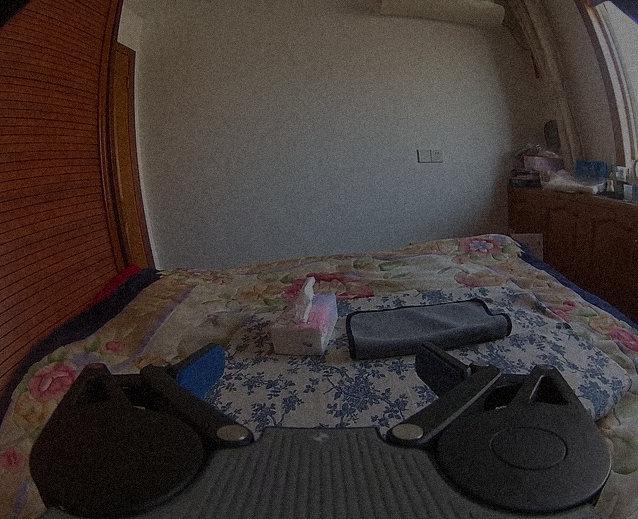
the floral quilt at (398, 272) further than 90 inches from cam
No

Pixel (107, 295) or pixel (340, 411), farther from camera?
Pixel (107, 295)

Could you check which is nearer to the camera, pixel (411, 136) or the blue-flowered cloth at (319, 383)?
The blue-flowered cloth at (319, 383)

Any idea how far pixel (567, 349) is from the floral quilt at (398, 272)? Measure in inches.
Around 24.0 inches

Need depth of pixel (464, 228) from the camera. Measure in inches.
Around 70.4 inches

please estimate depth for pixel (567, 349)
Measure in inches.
Around 14.4 inches

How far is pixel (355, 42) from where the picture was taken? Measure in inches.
Around 56.4 inches

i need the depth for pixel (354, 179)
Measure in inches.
Around 67.7 inches

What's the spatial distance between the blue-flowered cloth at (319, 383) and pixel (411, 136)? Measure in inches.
Around 65.9 inches

